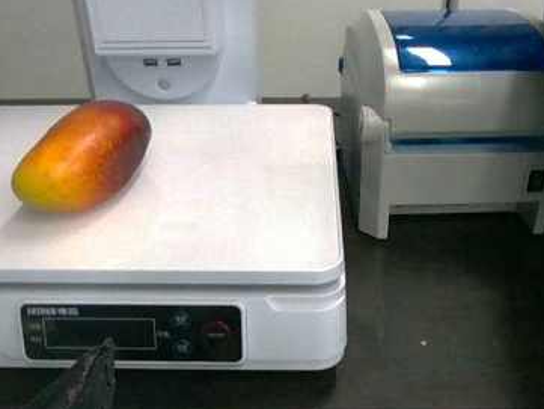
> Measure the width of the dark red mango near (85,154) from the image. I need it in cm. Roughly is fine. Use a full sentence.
The width of the dark red mango near (85,154) is 6 cm.
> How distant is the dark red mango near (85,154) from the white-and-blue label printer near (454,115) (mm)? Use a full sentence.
From the white-and-blue label printer near (454,115) to the dark red mango near (85,154) it is 279 mm.
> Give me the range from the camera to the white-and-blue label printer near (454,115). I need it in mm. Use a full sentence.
The white-and-blue label printer near (454,115) sits 481 mm from the camera.
